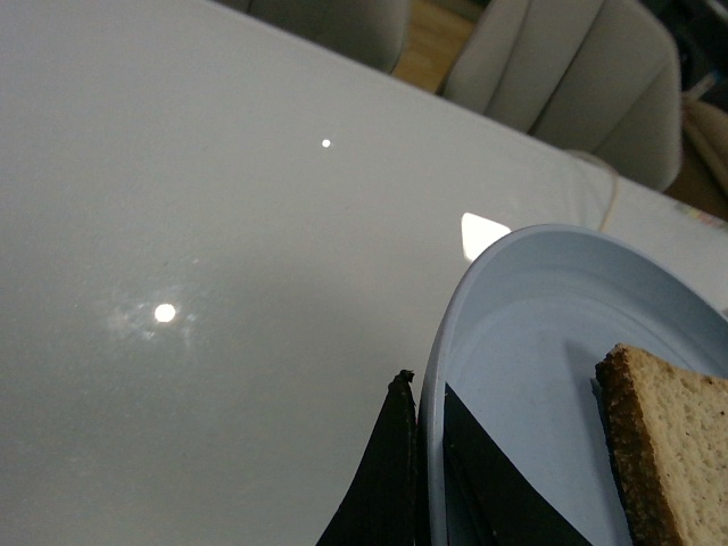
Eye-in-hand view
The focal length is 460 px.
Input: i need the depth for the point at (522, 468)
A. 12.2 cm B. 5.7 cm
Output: A. 12.2 cm
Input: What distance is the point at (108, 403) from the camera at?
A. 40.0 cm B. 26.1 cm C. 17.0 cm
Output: B. 26.1 cm
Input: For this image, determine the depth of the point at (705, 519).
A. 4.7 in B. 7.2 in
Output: A. 4.7 in
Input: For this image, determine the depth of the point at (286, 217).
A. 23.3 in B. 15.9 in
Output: B. 15.9 in
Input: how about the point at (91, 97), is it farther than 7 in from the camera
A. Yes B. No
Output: A. Yes
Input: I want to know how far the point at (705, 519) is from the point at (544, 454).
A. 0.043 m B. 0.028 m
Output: A. 0.043 m
